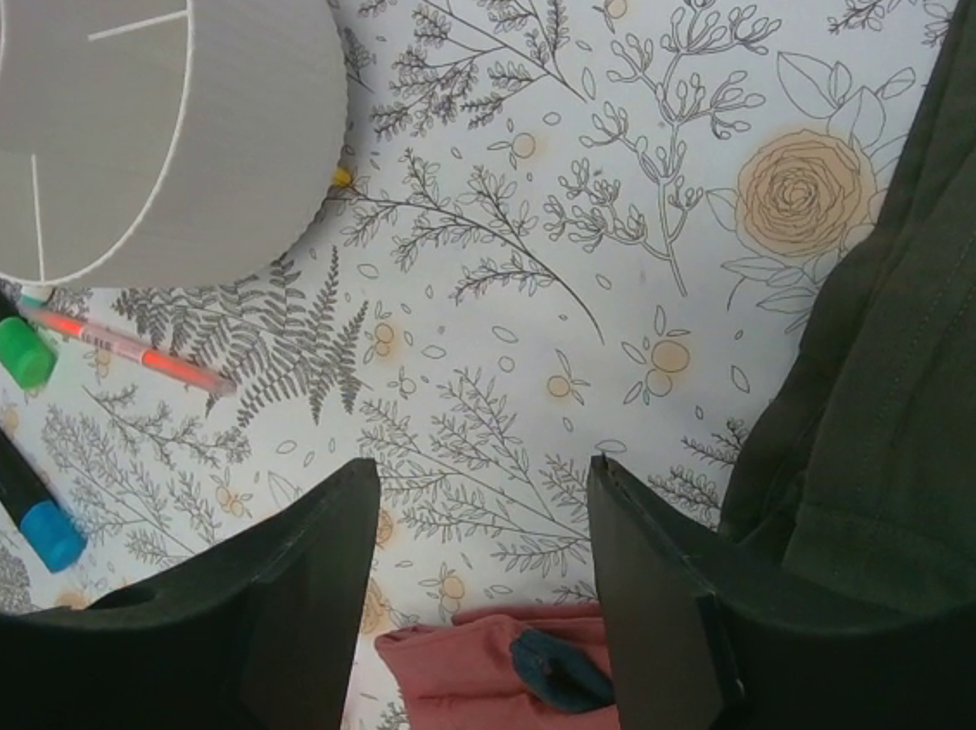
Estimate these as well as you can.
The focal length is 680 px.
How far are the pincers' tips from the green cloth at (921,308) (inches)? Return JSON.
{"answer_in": 4.9}
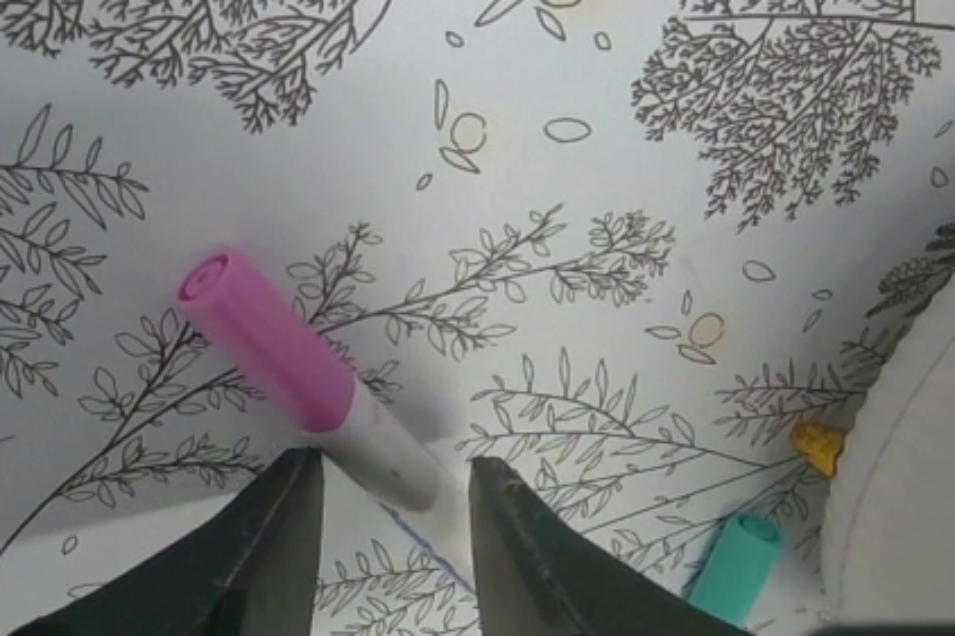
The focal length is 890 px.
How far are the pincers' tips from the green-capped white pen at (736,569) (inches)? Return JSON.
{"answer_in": 3.5}
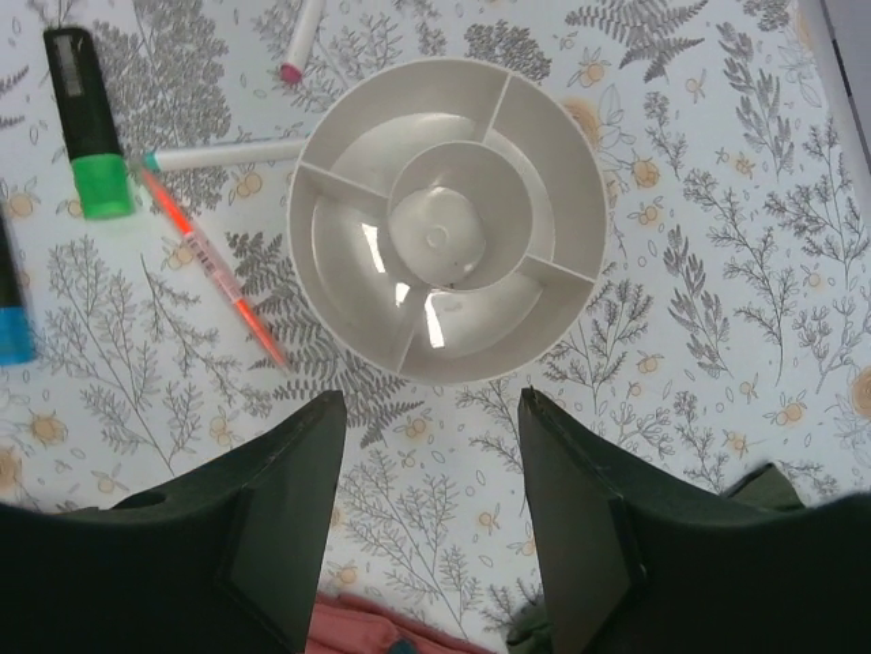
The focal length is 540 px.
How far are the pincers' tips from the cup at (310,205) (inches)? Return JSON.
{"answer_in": 6.1}
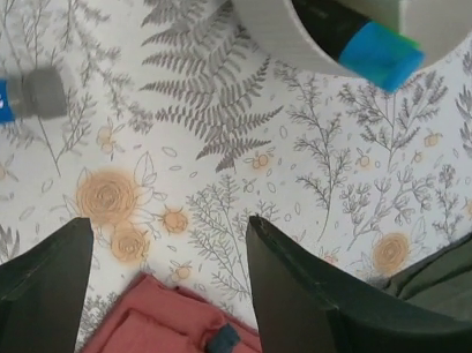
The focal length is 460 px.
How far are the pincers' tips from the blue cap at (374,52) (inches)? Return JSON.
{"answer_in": 6.1}
